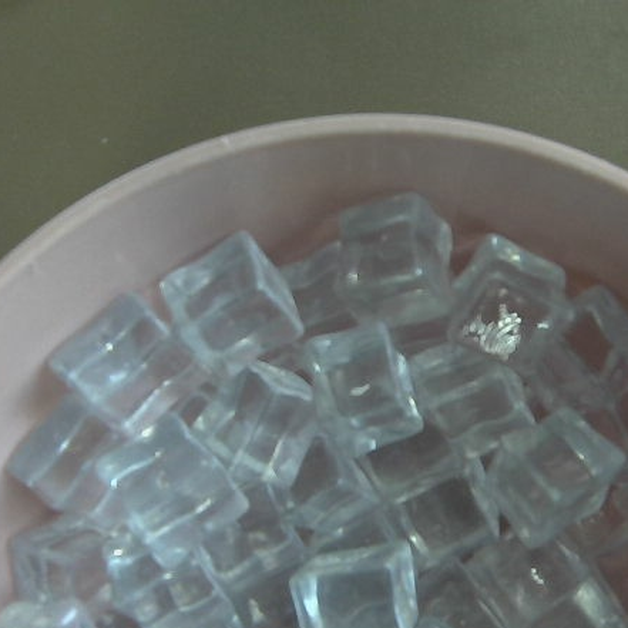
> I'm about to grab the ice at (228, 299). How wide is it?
2.7 centimeters
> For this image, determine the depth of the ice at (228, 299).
15.0 centimeters
